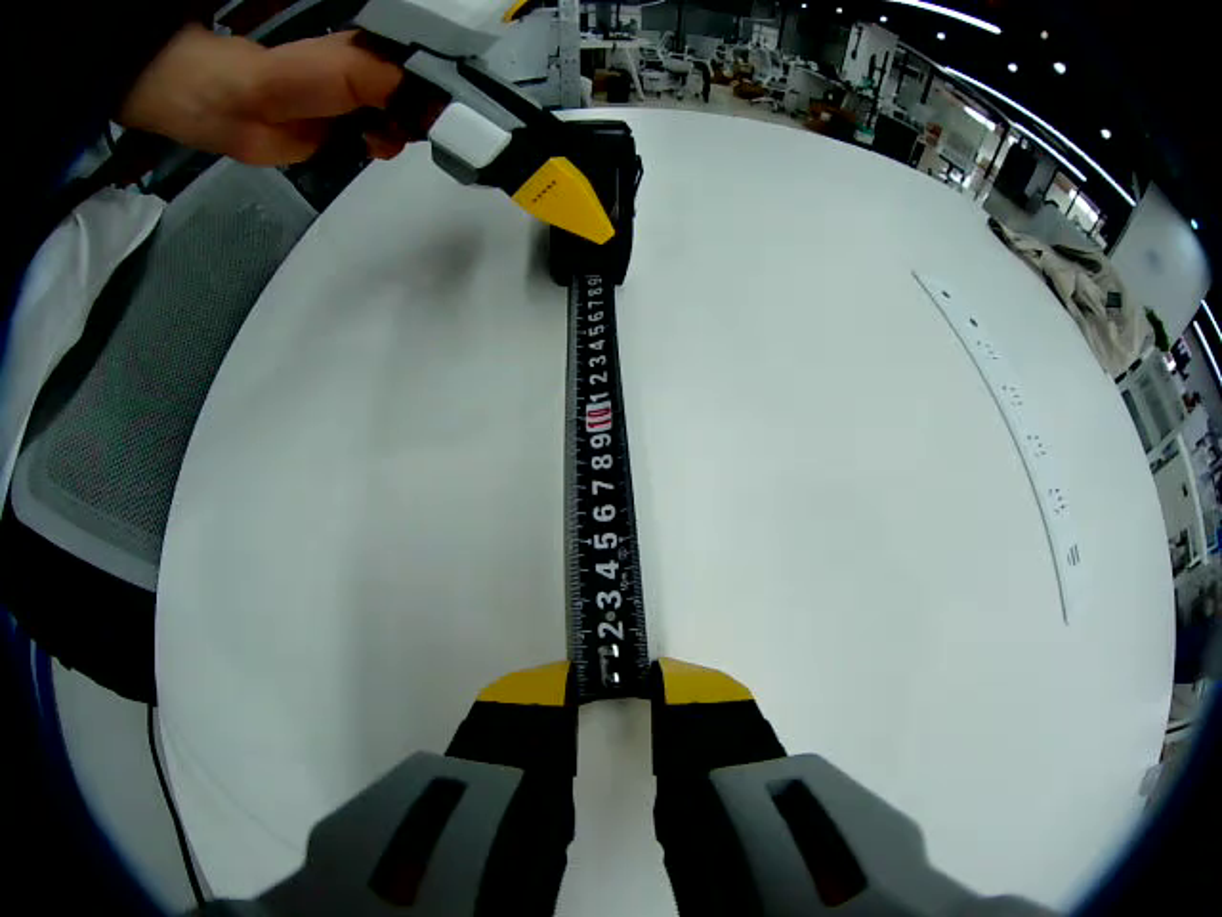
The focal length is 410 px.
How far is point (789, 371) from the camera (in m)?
0.185
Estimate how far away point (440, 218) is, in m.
0.255
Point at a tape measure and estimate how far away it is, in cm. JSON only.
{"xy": [608, 644], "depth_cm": 11.2}
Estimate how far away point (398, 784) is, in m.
0.046
